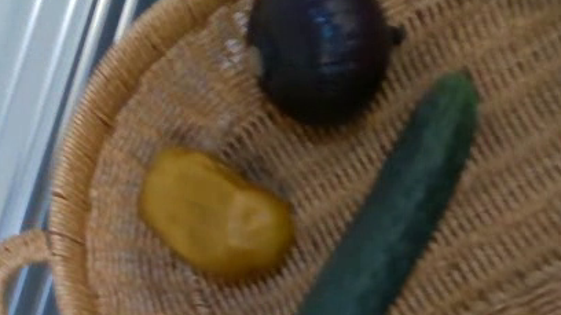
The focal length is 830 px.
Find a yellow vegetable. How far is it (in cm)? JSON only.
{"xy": [216, 215], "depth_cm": 43.0}
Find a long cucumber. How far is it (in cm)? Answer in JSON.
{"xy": [378, 255], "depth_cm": 38.3}
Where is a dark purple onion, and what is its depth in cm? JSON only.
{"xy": [321, 37], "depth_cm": 40.8}
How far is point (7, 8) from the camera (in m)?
0.61
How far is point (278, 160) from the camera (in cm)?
48.2
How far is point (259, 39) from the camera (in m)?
0.42
